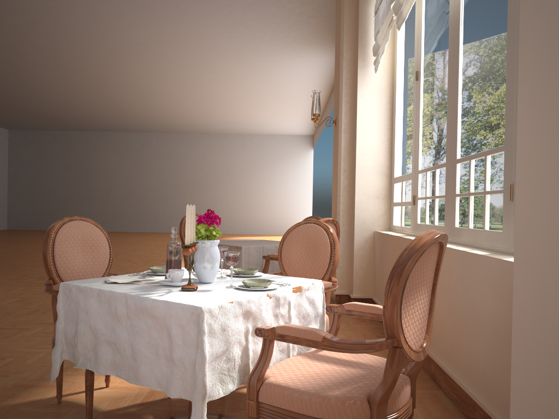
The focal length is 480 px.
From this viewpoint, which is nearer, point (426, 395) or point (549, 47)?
point (549, 47)

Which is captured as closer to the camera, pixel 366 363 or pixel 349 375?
pixel 349 375

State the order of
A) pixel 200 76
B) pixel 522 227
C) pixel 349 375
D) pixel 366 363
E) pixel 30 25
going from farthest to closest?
pixel 200 76, pixel 30 25, pixel 366 363, pixel 349 375, pixel 522 227

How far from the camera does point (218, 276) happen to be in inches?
86.3

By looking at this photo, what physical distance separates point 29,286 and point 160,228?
44.8 ft

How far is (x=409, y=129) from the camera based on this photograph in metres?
4.11

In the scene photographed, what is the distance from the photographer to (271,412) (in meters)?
1.54

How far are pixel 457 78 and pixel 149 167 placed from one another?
693 inches

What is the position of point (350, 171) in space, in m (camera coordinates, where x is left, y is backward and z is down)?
(-0.72, -4.92, -0.45)

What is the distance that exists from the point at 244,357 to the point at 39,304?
12.7 ft

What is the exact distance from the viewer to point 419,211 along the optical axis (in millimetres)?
3766

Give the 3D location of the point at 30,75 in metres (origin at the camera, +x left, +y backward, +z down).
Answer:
(5.76, -11.18, -3.25)

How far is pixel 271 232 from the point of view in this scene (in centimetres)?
1936

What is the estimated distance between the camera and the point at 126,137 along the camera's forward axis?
19.4 m

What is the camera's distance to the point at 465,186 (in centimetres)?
282

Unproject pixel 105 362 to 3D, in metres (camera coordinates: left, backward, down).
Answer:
(0.63, -1.75, 0.53)

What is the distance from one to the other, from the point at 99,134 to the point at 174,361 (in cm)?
1945

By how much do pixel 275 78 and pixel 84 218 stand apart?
359 inches

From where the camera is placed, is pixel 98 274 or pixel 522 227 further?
pixel 98 274

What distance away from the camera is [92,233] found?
259 cm

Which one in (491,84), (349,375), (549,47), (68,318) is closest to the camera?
(549,47)

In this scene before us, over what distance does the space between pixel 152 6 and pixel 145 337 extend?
679cm

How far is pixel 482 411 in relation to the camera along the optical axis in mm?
2144
